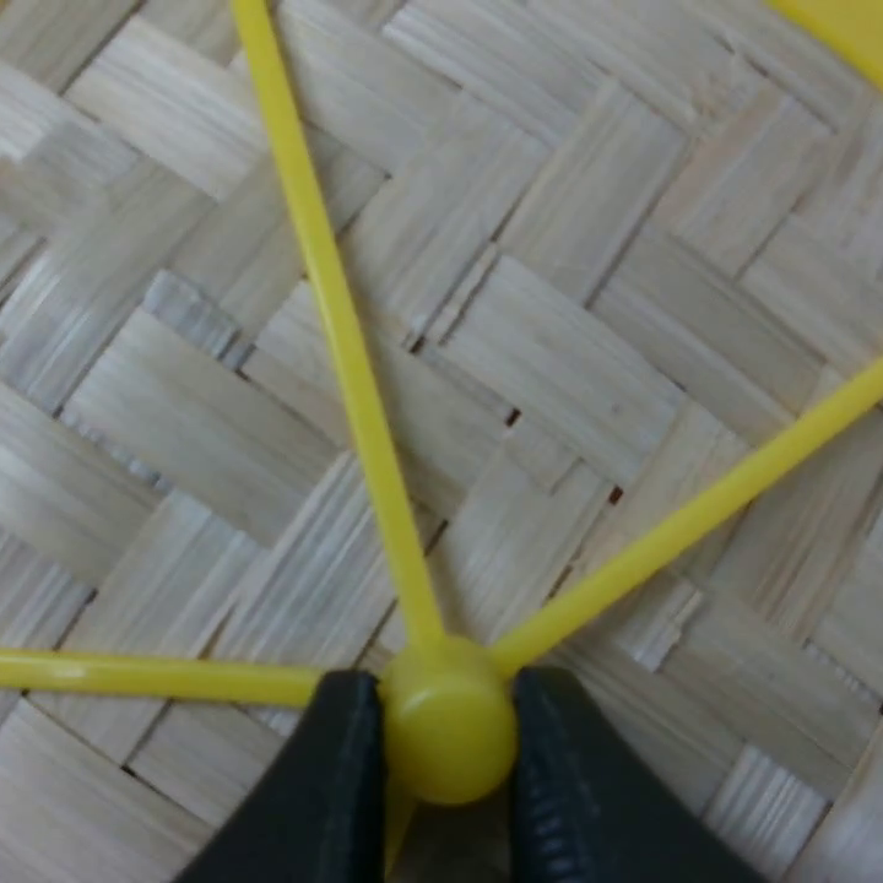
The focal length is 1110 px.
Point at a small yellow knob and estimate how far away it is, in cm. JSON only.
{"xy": [442, 688], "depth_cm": 10.5}
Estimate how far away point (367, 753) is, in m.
0.096
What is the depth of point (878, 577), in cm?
12.7
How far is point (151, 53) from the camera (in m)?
0.125
